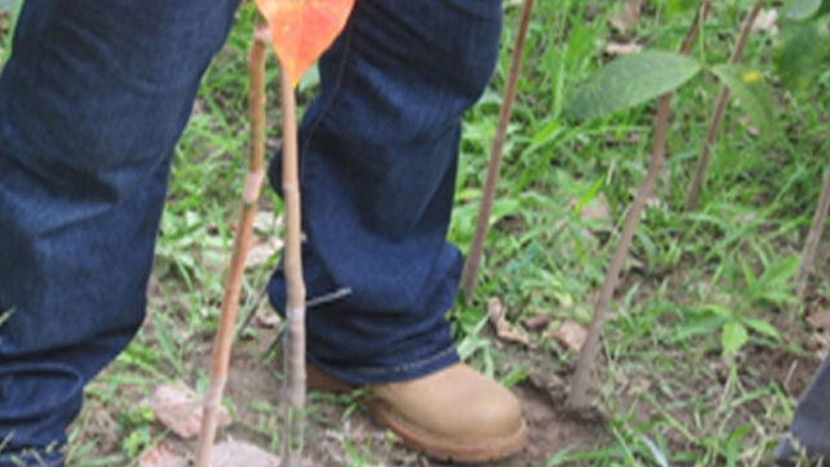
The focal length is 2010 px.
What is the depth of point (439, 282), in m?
2.344
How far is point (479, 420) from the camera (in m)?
2.296
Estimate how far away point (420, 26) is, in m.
2.087
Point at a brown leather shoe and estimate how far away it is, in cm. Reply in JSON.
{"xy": [443, 413], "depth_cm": 230.4}
